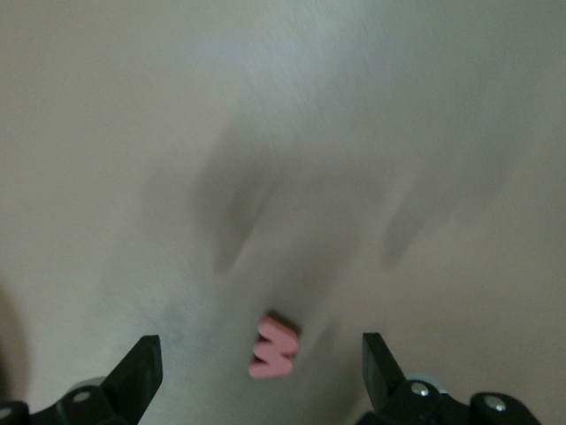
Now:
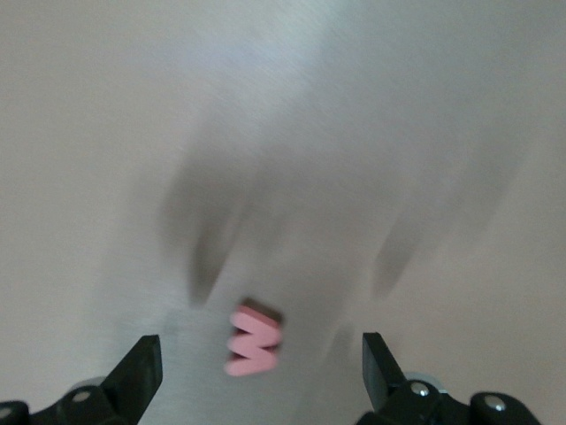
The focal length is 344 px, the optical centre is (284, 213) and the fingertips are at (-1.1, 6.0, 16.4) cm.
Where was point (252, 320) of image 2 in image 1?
[275, 331]
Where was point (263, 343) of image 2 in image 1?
[283, 351]
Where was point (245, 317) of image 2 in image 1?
[269, 327]
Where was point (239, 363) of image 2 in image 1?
[260, 367]
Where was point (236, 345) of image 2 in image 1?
[258, 351]
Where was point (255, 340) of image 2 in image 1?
[276, 349]
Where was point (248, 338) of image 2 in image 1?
[270, 346]
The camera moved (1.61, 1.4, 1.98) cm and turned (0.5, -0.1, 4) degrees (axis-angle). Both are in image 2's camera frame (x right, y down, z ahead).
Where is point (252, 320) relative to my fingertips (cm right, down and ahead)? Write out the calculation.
Same point in image 1: (275, 331)
Lens distortion: small
Without the rotation = (275, 331) rotated by (-0.5, 0.1, -4) degrees = (284, 335)
Parallax in x = 284 - 252 = 32 px
Pixels from centre = 284 - 284 = 0 px
Depth = (focal length * move right - pixels from centre * move ahead) / parallax = (344 * 1.61 - 0 * 1.98) / 32 = (553.84 - 0) / 32 = 553.84 / 32 = 17.3 cm
Right of the camera = (x - centre x) * depth / focal length = (252 - 284) * 17.3 / 344 = -1.6 cm
Down from the camera = (y - centre y) * depth / focal length = (320 - 213) * 17.3 / 344 = 5.4 cm
From the fingertips = (right, down, depth) - fingertips = (-1.6, 5.4, 17.3) - (-1.1, 6.0, 16.4) = (-0.5, -0.6, 0.9) cm
If I closed now, would that point be between the fingertips? maybe
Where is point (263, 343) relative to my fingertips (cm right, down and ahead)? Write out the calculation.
Same point in image 1: (283, 351)
Lens distortion: small
Without the rotation = (283, 351) rotated by (-0.5, 0.1, -4) degrees = (293, 354)
Parallax in x = 293 - 263 = 30 px
Pixels from centre = 293 - 284 = 9 px
Depth = (focal length * move right - pixels from centre * move ahead) / parallax = (344 * 1.61 - 9 * 1.98) / 30 = (553.84 - 17.82) / 30 = 536.02 / 30 = 17.9 cm
Right of the camera = (x - centre x) * depth / focal length = (263 - 284) * 17.9 / 344 = -1.1 cm
Down from the camera = (y - centre y) * depth / focal length = (343 - 213) * 17.9 / 344 = 6.8 cm
From the fingertips = (right, down, depth) - fingertips = (-1.1, 6.8, 17.9) - (-1.1, 6.0, 16.4) = (0.0, 0.8, 1.5) cm
If I closed now, would that point be between the fingertips? maybe
